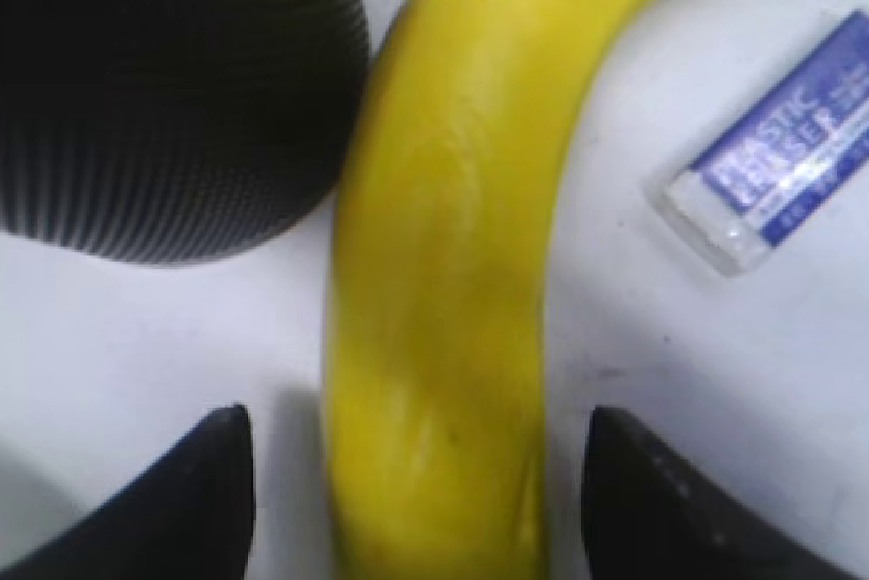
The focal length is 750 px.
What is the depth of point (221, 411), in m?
0.12
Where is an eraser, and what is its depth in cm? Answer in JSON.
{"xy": [780, 145], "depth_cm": 13.1}
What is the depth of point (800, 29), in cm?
14.3
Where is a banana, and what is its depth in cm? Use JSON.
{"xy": [445, 304], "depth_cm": 10.5}
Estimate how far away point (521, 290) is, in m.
0.11
